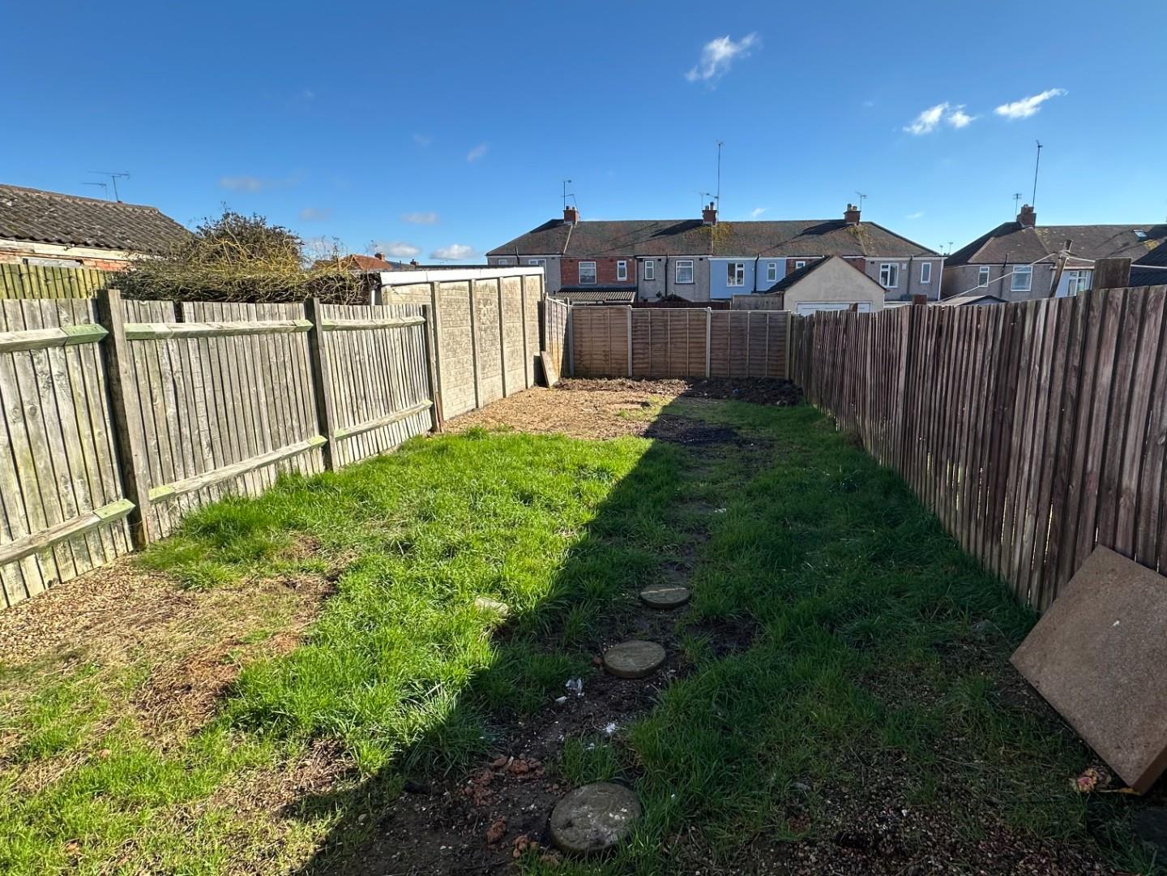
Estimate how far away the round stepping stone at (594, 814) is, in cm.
216.2
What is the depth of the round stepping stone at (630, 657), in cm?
317.2
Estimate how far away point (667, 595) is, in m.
3.842
